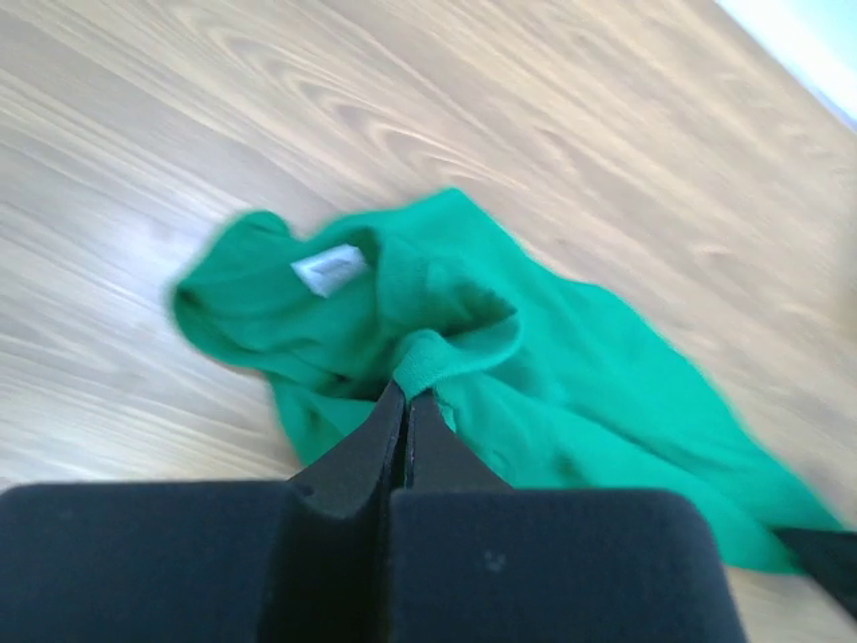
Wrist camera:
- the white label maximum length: 4.0 cm
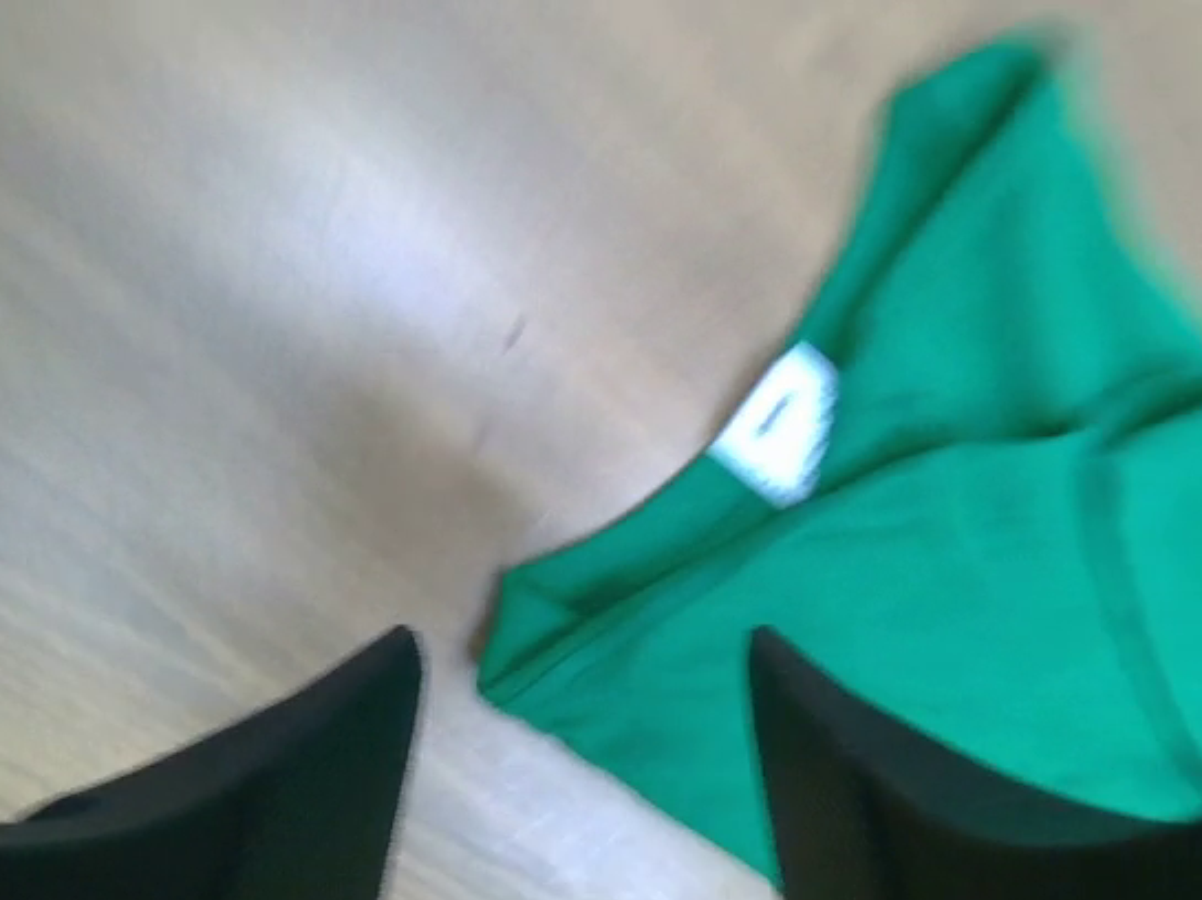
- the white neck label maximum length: 3.7 cm
